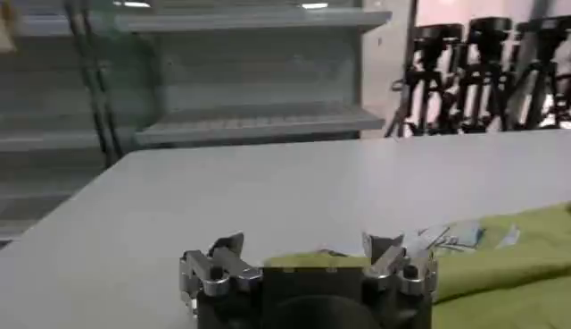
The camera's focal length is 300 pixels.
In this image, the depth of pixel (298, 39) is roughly 131 centimetres.
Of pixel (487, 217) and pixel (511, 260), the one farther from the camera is pixel (487, 217).
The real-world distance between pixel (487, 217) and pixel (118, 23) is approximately 109 centimetres.
